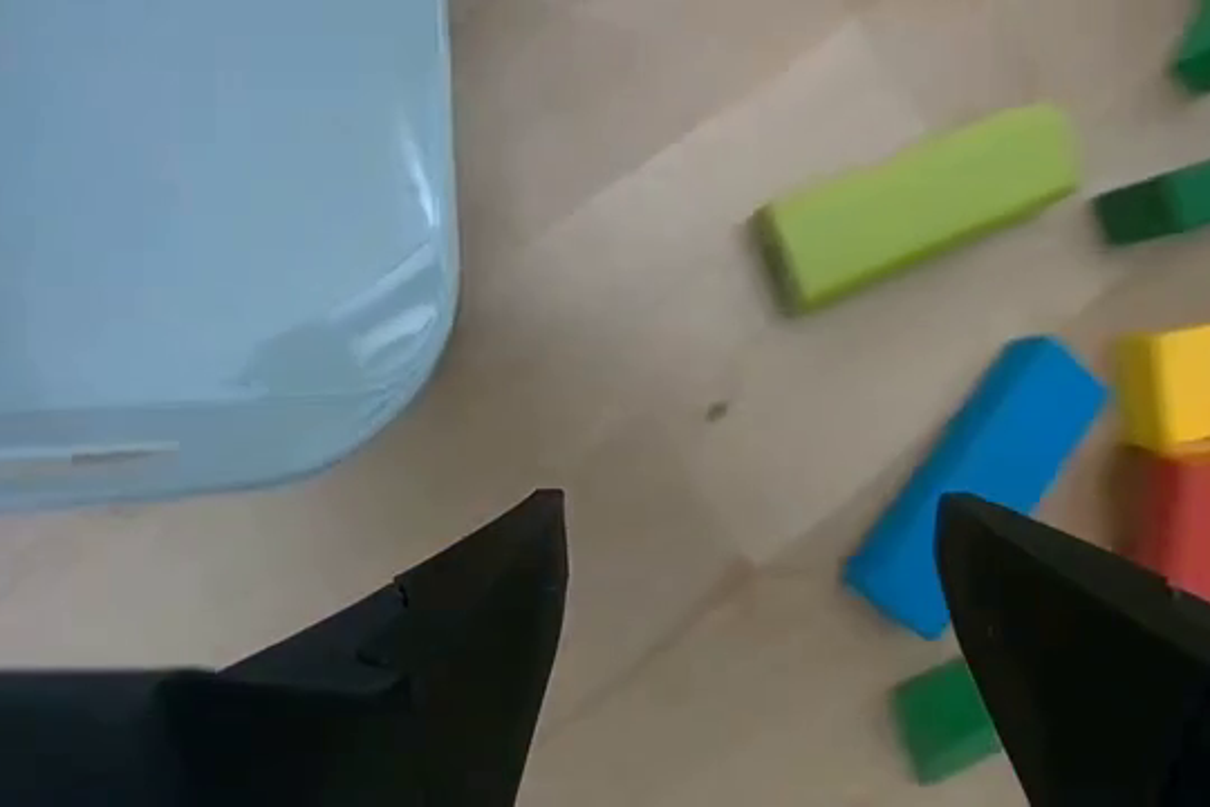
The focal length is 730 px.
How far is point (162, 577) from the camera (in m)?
0.152
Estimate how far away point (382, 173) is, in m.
0.155
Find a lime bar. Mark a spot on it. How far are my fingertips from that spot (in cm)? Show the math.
Where the fingertips would meet: at (754, 537), depth: about 11.0 cm
Lime bar: at (917, 202), depth: about 16.3 cm
Forward = object depth - fingertip depth = 16.3 - 11.0 = 5.3 cm
Right of the fingertips: about 4.2 cm
Down from the fingertips: about -6.6 cm
Total distance = sqrt(forward^2 + right^2 + down^2) = sqrt(5.3^2 + 4.2^2 + (-6.6)^2) = 9.4 cm
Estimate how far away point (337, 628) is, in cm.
6.7
